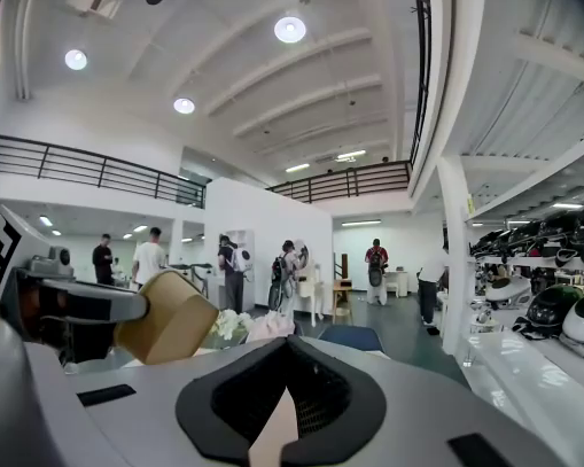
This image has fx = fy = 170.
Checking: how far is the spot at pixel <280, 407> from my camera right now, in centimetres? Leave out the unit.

36.4

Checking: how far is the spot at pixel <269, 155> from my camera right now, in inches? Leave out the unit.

307.8

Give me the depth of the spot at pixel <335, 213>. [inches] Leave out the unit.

190.2

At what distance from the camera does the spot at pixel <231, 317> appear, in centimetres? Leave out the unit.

50.0

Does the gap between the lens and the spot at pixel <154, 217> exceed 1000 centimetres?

no

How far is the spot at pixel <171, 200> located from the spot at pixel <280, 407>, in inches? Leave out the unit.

220.5

